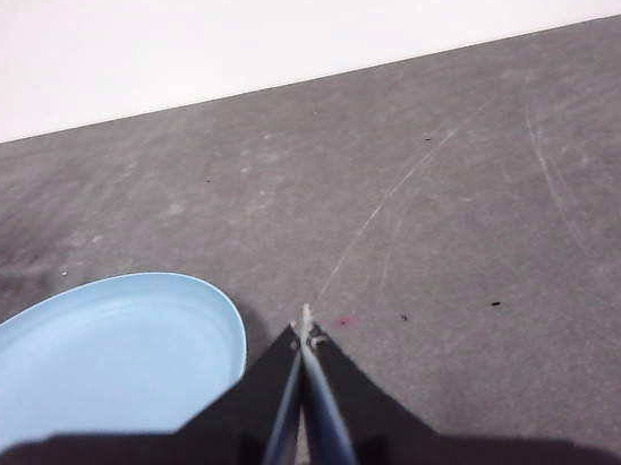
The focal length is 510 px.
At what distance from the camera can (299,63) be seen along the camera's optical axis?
732mm

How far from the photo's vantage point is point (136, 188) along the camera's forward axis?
0.544 meters

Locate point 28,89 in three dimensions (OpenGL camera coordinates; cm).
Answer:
(-42.1, 21.4, -76.4)

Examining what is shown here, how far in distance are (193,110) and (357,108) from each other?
265mm

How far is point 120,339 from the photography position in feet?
1.085

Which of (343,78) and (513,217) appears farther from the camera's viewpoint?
(343,78)

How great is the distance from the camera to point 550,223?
349mm

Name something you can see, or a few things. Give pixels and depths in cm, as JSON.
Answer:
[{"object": "plate", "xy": [91, 362], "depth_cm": 31.9}]

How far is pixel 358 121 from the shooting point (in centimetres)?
57.1

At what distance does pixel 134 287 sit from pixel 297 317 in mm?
119

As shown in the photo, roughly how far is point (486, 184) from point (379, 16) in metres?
0.389

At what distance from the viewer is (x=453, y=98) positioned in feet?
1.855

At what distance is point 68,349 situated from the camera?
332 mm

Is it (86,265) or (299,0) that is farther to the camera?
(299,0)

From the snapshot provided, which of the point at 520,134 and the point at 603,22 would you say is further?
the point at 603,22

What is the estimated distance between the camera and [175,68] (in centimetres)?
74.3

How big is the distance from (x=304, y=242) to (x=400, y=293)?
0.098m

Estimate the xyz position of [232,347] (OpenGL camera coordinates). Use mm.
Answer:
(-45, -67, -293)
